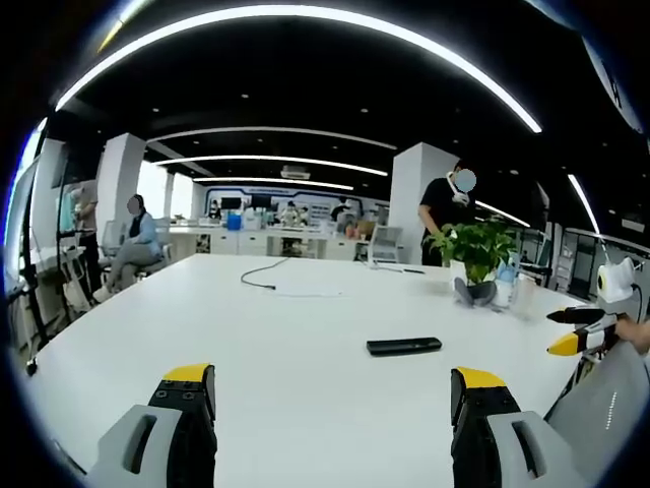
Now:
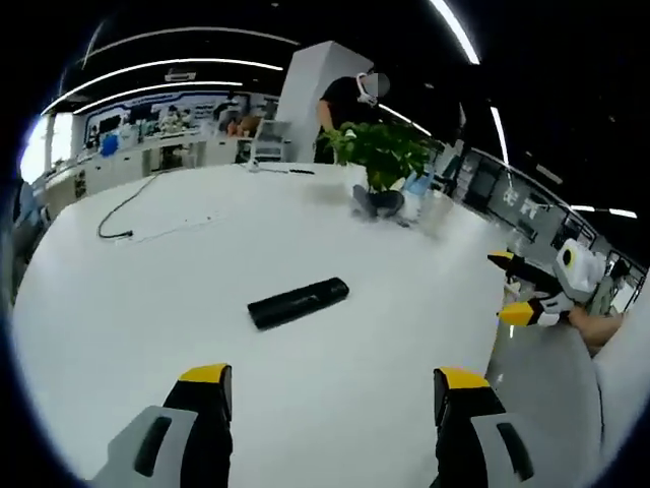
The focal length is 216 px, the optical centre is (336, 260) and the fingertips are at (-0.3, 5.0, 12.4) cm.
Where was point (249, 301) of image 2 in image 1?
[368, 340]
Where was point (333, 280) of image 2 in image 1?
[431, 338]
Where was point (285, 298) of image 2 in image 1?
[395, 342]
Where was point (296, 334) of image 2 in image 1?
[398, 364]
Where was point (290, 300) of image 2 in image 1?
[399, 344]
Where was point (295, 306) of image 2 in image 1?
[401, 348]
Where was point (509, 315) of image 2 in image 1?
[558, 347]
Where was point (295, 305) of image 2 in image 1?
[401, 347]
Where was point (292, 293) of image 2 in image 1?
[400, 340]
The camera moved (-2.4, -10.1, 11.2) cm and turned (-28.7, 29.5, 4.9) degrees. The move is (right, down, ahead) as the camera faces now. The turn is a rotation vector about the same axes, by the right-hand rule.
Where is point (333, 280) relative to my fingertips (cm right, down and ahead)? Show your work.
In image 1: (431, 338)
Lens distortion: too large to triangulate
Estimated depth ≈ 34.1 cm
Right of the camera ≈ -0.5 cm
Down from the camera ≈ 3.0 cm
Offset = (right, down, depth) - fingertips = (-0.5, 3.0, 34.1) - (-0.3, 5.0, 12.4) = (-0.2, -2.0, 21.7) cm
Between the fingers? no
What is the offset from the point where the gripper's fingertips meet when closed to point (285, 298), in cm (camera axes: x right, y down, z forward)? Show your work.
In image 1: (395, 342)
Lens distortion: too large to triangulate
Estimated depth ≈ 28.6 cm
Right of the camera ≈ -6.9 cm
Down from the camera ≈ 5.1 cm
Offset = (right, down, depth) - fingertips = (-6.9, 5.1, 28.6) - (-0.3, 5.0, 12.4) = (-6.6, 0.1, 16.2) cm
Between the fingers? no
